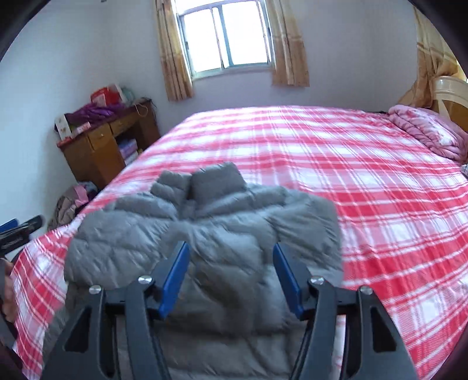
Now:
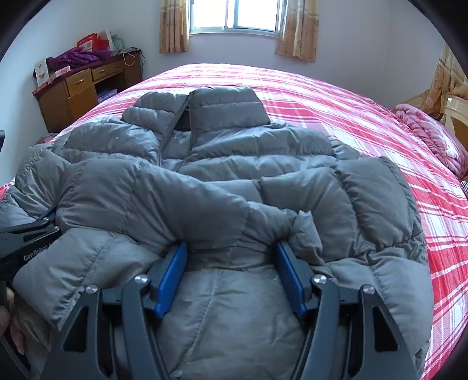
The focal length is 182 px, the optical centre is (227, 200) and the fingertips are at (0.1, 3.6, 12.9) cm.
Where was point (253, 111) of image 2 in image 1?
[230, 182]
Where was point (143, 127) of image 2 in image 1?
[165, 199]
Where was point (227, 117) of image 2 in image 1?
[214, 190]
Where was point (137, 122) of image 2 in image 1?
[161, 195]
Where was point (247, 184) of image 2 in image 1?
[219, 232]
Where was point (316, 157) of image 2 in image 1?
[265, 208]
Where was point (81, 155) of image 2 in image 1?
[129, 218]
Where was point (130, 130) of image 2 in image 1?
[158, 202]
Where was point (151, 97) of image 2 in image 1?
[167, 177]
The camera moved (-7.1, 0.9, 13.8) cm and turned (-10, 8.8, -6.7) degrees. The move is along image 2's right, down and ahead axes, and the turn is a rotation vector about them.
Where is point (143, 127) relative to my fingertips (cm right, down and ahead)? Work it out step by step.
Same point in image 1: (165, 199)
Lens distortion: too large to triangulate
Depth by eye ≈ 18.2 cm
Right of the camera ≈ -9.8 cm
Down from the camera ≈ -8.5 cm
Offset = (right, down, depth) - fingertips = (-9.8, -8.5, 18.2) - (0.1, 3.6, 12.9) = (-9.9, -12.1, 5.3) cm
Between the fingers? no
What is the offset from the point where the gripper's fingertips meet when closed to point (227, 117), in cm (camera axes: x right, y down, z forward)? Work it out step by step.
Same point in image 1: (214, 190)
Lens distortion: small
Without the rotation = (214, 190) rotated by (10, -8.8, 6.7) degrees = (188, 154)
Disparity in x = 188 - 227 = -39 px
Pixels from centre = 188 - 227 = -39 px
Depth = (focal length * move right - pixels from centre * move ahead) / disparity = (182 * (-7.1) - (-39) * 13.8) / (-39) = (-1292.2 - (-538.2)) / (-39) = -754 / (-39) = 19.3 cm
Right of the camera ≈ 0.0 cm
Down from the camera ≈ -9.5 cm
Offset = (right, down, depth) - fingertips = (0.0, -9.5, 19.3) - (0.1, 3.6, 12.9) = (-0.1, -13.1, 6.4) cm
Between the fingers? no
